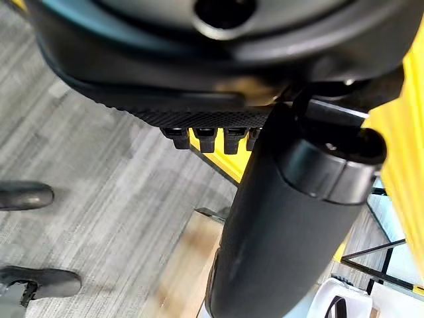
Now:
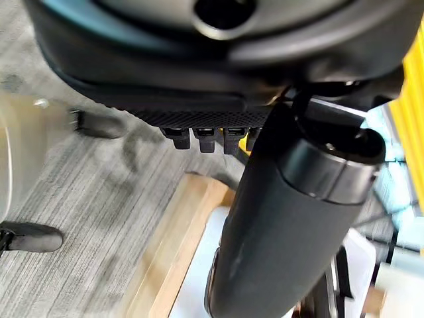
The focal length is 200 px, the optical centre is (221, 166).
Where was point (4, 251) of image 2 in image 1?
[30, 300]
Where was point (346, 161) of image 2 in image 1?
on the gripper
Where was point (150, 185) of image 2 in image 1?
[162, 224]
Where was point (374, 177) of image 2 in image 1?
on the gripper
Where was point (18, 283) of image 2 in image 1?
out of view
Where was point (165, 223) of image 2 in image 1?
[176, 260]
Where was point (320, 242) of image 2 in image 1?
on the gripper
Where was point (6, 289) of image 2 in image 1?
out of view
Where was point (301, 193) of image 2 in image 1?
on the gripper
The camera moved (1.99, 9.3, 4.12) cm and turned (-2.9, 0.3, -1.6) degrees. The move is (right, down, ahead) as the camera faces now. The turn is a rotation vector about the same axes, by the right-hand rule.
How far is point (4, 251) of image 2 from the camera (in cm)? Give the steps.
In image 1: (30, 300)
Lens distortion: too large to triangulate
Depth by eye ≈ 47.3 cm
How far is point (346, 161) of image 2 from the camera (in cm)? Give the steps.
In image 1: it moves with the camera, so can't triangulate
Depth by eye ≈ 6.3 cm
